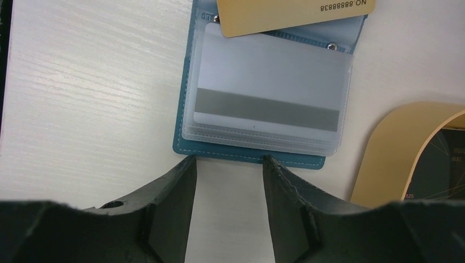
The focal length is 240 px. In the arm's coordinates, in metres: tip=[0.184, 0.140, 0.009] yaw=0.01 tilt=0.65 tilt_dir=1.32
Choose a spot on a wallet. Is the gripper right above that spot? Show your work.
Wallet: pixel (265, 83)
Going straight down, the gripper lands at: (228, 158)
Error right in the picture ~ 0.018 m
Error up in the picture ~ 0.047 m
Picture right, in the arm's axes = (cos(yaw), sin(yaw)) = (cos(0.01), sin(0.01)) = (1.000, 0.010)
Picture up, in the arm's axes = (-sin(yaw), cos(yaw)) = (-0.010, 1.000)
Move = error right * picture right + error up * picture up = 0.018 * (1.000, 0.010) + 0.047 * (-0.010, 1.000) = (0.018, 0.047) m
New position = tip + move = (0.184, 0.140) + (0.018, 0.047) = (0.202, 0.187) m
Length of the move = sqrt(0.018**2 + 0.047**2) = 0.050 m
Lined up (within 0.02 m)? 0.050 >= 0.02, so no
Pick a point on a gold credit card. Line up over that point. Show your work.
Gold credit card: pixel (249, 16)
Going straight down, the gripper lands at: (228, 158)
Error right in the picture ~ 0.009 m
Error up in the picture ~ 0.081 m
Picture right, in the arm's axes = (cos(yaw), sin(yaw)) = (cos(0.01), sin(0.01)) = (1.000, 0.010)
Picture up, in the arm's axes = (-sin(yaw), cos(yaw)) = (-0.010, 1.000)
Move = error right * picture right + error up * picture up = 0.009 * (1.000, 0.010) + 0.081 * (-0.010, 1.000) = (0.008, 0.081) m
New position = tip + move = (0.184, 0.140) + (0.008, 0.081) = (0.192, 0.221) m
Length of the move = sqrt(0.008**2 + 0.081**2) = 0.081 m
Lined up before the move (within 0.02 m)? 0.081 >= 0.02, so no
